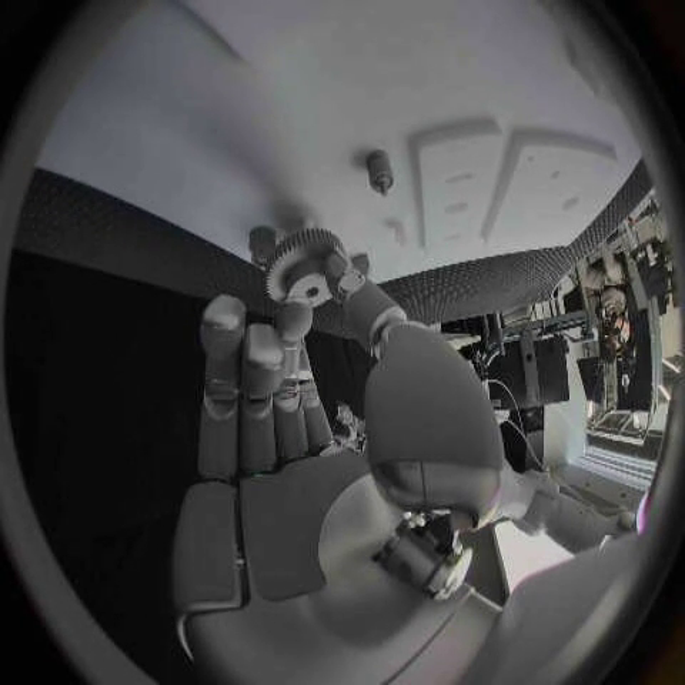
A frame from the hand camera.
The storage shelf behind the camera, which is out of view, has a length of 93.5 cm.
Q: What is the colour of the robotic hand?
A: Grey
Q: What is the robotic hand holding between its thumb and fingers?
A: A toothed gear
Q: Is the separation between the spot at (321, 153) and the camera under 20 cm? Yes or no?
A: Yes
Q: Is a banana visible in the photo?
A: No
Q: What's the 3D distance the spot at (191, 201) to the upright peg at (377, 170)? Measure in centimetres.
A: About 11.8 cm
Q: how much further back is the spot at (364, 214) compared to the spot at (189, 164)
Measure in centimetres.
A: About 6.5 cm
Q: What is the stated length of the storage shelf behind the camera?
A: 93.5 cm
